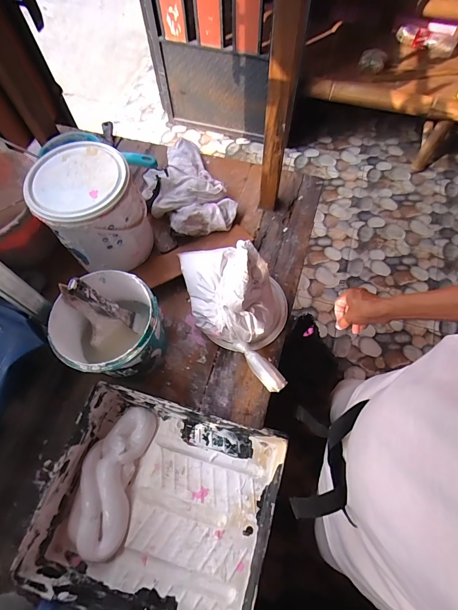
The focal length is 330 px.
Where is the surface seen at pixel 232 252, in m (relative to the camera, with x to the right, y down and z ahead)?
(0.008, -0.104, 0.644)

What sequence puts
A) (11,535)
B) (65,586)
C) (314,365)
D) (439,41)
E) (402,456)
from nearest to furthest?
(402,456)
(65,586)
(11,535)
(314,365)
(439,41)

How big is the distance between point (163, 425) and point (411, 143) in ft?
7.352

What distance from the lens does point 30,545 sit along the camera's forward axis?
486mm

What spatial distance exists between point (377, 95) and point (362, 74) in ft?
0.457

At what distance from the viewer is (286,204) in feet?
2.660

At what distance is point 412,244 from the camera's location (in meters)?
1.654

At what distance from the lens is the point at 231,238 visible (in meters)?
0.742

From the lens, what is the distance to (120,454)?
55.4cm

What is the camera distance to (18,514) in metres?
0.560

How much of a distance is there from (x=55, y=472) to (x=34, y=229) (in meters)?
0.441

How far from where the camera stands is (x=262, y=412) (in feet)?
1.988

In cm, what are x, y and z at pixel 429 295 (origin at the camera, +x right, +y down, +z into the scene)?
(30.1, -1.4, 49.3)

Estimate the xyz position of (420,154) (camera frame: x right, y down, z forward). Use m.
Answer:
(1.030, -0.812, 1.766)

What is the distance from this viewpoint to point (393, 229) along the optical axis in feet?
5.546

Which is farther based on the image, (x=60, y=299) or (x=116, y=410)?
(x=116, y=410)

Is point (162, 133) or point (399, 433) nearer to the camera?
point (399, 433)

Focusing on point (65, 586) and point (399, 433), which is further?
point (65, 586)

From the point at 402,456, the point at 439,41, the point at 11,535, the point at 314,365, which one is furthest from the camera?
the point at 439,41

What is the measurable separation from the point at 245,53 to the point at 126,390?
173.0cm

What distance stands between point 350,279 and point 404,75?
1153 millimetres

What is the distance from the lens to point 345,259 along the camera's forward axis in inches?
63.64

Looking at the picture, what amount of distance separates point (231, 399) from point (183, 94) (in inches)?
73.55
